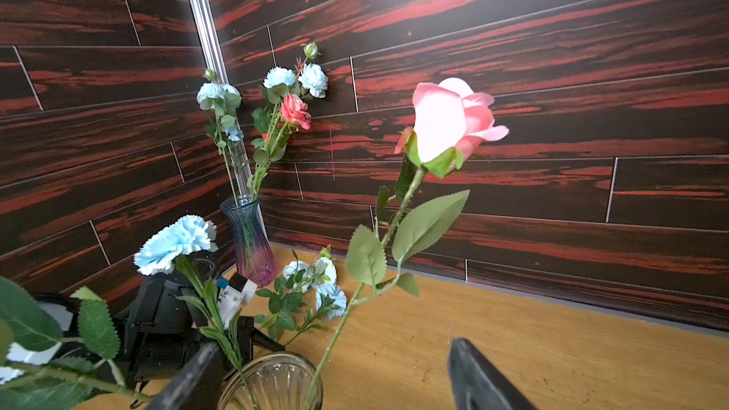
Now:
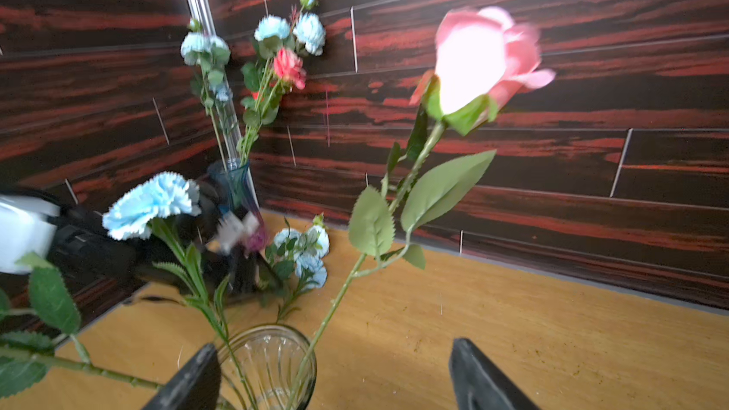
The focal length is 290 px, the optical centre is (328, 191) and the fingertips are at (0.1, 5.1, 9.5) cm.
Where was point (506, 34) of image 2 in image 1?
[464, 100]
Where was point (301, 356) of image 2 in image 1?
[309, 381]
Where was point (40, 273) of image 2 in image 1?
[89, 305]
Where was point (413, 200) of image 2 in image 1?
[401, 234]
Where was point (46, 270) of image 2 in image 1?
[95, 303]
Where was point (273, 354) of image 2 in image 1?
[283, 381]
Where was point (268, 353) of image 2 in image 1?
[278, 380]
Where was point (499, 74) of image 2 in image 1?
[462, 131]
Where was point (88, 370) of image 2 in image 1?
[122, 391]
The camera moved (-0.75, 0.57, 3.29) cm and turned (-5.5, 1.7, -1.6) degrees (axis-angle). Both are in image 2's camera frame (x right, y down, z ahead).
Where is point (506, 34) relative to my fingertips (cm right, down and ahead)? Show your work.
Same point in image 1: (464, 100)
Lens distortion: small
Corrected for the turn = (464, 100) rotated by (5.5, -1.7, 1.6) degrees = (461, 74)
Parallax in x = 461 − 506 = -45 px
Pixels from centre = 461 − 328 = 133 px
Depth = (focal length × move right − pixels from centre × move ahead) ÷ parallax = (290 × (-0.75) − 133 × 3.29) ÷ (-45) = (-217.5 − 437.57) ÷ (-45) = -655.07 ÷ (-45) = 14.6 cm
Right of the camera ≈ 9.0 cm
Down from the camera ≈ -7.4 cm
From the fingertips = (right, down, depth) − fingertips = (9.0, -7.4, 14.6) − (0.1, 5.1, 9.5) = (8.9, -12.5, 5.1) cm
Would the fingertips close on that exact spot? no
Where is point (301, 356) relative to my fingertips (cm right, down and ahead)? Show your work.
Same point in image 1: (309, 381)
Lens distortion: small, but non-square pixels can throw off triangulation
Depth by eye ≈ 24.9 cm
Right of the camera ≈ -2.3 cm
Down from the camera ≈ 13.3 cm
From the fingertips = (right, down, depth) − fingertips = (-2.3, 13.3, 24.9) − (0.1, 5.1, 9.5) = (-2.4, 8.2, 15.4) cm
Would the fingertips close on that exact spot? no
